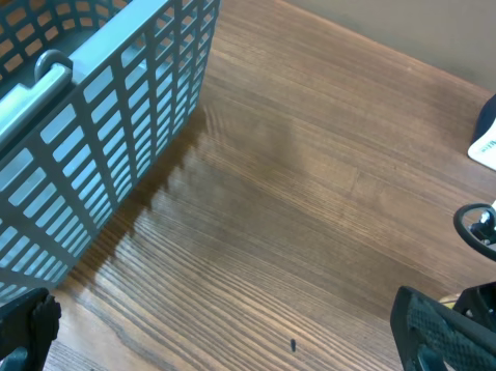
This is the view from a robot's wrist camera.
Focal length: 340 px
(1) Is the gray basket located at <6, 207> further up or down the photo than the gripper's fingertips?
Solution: up
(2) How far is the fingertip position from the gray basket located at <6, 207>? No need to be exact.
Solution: ~16 cm
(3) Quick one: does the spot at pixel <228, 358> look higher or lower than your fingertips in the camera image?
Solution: lower
